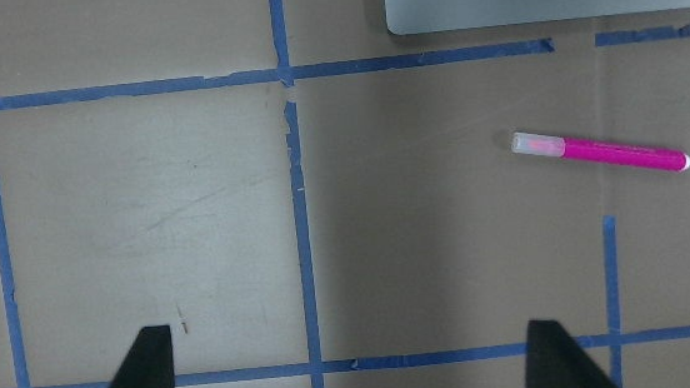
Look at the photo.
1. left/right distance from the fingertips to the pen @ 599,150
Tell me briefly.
For the pen @ 599,150: 0.21 metres to the right.
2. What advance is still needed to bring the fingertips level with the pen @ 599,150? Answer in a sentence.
That'd be 0.28 metres.
